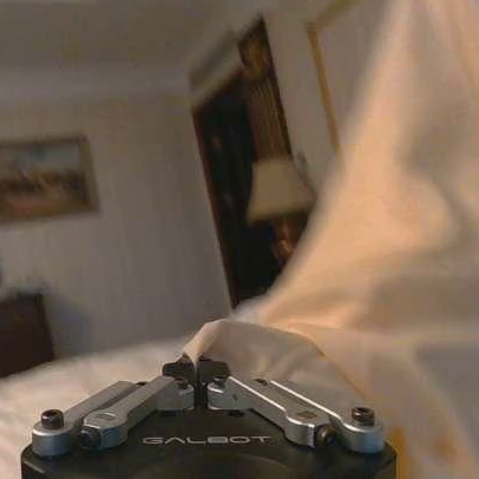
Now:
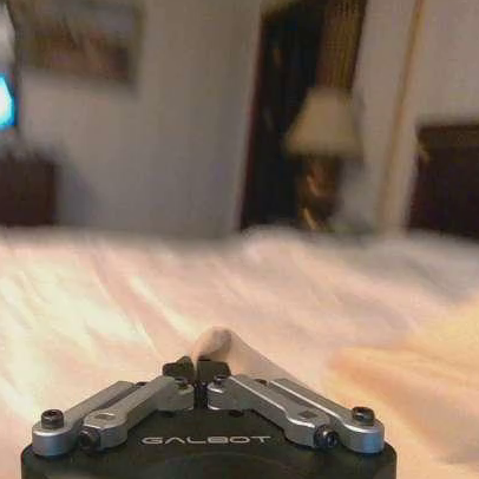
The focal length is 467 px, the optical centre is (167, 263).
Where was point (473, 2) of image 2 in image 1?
[362, 50]
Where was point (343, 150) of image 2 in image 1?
[300, 203]
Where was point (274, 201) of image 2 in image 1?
[258, 270]
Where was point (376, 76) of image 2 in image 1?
[307, 132]
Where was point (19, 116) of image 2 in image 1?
out of view
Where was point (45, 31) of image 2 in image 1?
[2, 182]
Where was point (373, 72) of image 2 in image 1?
[303, 130]
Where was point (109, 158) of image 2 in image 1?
[90, 277]
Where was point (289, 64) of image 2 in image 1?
[229, 145]
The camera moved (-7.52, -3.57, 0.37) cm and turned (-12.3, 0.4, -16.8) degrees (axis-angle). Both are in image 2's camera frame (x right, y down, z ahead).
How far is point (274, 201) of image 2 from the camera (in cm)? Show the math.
Same point in image 1: (258, 270)
Lens distortion: small
Without the rotation = (258, 270) rotated by (12.3, -0.4, 16.8) degrees = (265, 196)
Disparity in x = 265 − 274 = -9 px, too small to triangulate
Depth ≈ 362.3 cm
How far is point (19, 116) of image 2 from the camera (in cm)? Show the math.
Same point in image 1: out of view, so can't triangulate
Depth ≈ 321.5 cm
